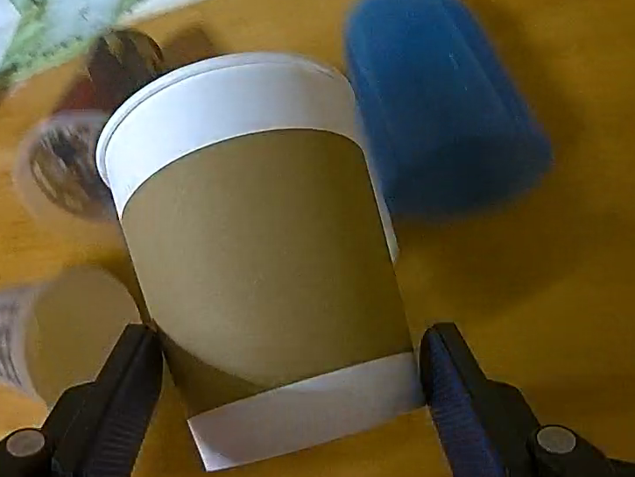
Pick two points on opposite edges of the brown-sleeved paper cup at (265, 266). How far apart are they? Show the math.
Physical span ~ 8.1 cm
Edge pixels: (204, 61), (319, 443)
Apparent span = sqrt((319 - 204)**2 + (443 - 61)**2) = 399 px
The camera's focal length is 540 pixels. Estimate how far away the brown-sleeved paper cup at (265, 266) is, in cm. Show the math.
Distance from the camera = focal length * physical span / apparent span = 540 * 8.1 / 399 = 11.0 cm
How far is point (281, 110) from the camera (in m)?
0.11
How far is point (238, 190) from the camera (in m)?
0.11
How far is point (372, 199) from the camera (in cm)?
12.2
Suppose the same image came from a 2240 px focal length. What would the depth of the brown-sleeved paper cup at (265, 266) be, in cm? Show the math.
Distance from the camera = focal length * physical span / apparent span = 2240 * 8.1 / 399 = 45.5 cm
